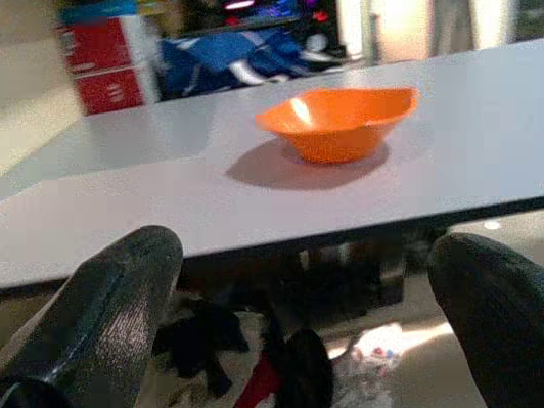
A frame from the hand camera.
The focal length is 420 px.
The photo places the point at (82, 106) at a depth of 1.005 meters.
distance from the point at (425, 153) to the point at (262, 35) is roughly 0.764 meters
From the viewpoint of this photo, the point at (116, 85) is 0.991 meters away.
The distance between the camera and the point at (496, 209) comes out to 0.358 meters.
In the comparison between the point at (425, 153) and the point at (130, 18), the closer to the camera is the point at (425, 153).
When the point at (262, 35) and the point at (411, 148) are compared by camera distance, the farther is the point at (262, 35).
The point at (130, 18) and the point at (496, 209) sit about 0.930 meters from each other.
